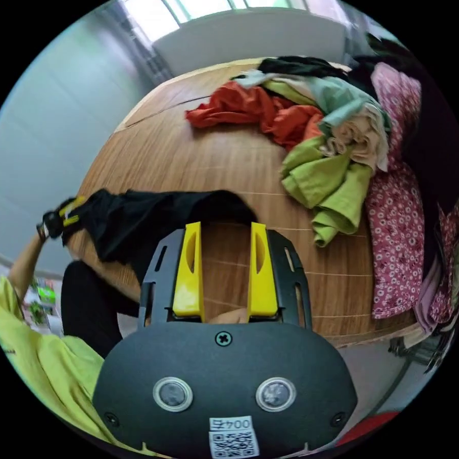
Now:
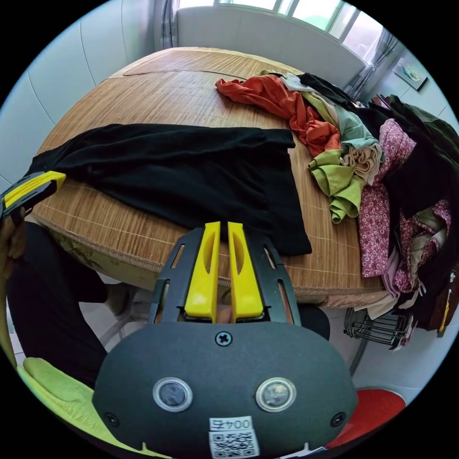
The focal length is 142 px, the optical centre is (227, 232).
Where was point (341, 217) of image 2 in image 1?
[327, 238]
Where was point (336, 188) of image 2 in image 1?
[319, 195]
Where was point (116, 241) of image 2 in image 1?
[117, 278]
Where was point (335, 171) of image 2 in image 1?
[313, 171]
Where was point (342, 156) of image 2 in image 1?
[325, 143]
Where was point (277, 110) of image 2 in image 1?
[242, 117]
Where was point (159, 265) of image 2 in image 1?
[137, 297]
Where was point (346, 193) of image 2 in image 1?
[334, 200]
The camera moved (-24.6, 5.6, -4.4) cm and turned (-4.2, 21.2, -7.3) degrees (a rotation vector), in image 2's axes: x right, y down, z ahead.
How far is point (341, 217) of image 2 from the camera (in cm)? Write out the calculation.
In image 1: (327, 238)
Lens distortion: too large to triangulate
Estimated depth ≈ 34.5 cm
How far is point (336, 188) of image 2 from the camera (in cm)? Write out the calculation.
In image 1: (319, 195)
Lens distortion: too large to triangulate
Estimated depth ≈ 36.4 cm
